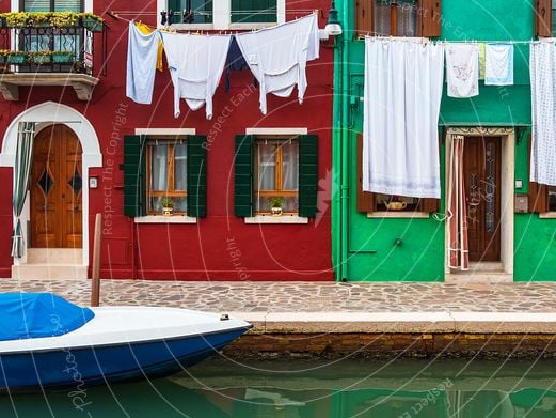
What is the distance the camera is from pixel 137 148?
13112 millimetres

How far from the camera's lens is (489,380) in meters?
8.50

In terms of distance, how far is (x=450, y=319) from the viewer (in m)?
8.98

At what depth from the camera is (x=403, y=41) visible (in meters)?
12.4

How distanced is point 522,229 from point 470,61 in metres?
3.05

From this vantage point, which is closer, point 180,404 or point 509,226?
point 180,404

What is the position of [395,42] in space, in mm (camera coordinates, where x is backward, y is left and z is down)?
(-12358, -2006, -2840)

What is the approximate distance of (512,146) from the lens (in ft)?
40.8

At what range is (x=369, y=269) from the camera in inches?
500

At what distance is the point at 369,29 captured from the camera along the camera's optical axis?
12705 millimetres

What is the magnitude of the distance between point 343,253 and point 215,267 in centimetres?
230

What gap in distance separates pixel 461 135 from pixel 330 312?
15.6ft

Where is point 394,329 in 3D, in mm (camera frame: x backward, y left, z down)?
(-8984, -1456, 1510)

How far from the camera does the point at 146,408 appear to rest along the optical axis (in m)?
7.84

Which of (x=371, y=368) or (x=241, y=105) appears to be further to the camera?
(x=241, y=105)

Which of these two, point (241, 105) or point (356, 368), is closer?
point (356, 368)

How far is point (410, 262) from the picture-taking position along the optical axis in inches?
498

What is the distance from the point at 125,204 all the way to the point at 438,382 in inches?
271

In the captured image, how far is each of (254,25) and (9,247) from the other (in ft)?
19.5

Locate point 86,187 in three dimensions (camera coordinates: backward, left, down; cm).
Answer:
(-1329, 341, -38)

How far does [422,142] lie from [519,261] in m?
2.71
